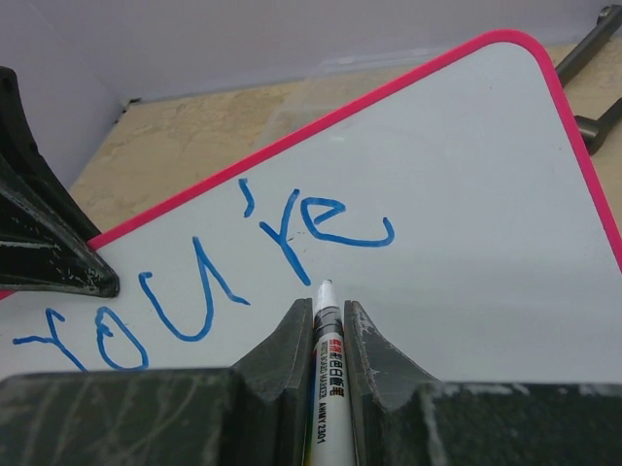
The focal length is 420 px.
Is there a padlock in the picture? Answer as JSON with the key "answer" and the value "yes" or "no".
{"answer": "no"}
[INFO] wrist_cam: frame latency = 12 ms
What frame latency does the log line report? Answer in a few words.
12 ms
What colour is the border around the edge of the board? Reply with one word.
Pink
Which sits in front relative to the camera, point (25, 176) or the marker at (325, 389)? Answer in JSON.
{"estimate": "marker at (325, 389)"}
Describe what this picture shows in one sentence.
A gripper holds a pen-like marker over a white board with handwriting on it, while another black gripper holds the board's edge on the left.
Range to point (198, 249)? (Unit: centimetres) Answer in JSON.
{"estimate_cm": 21.7}
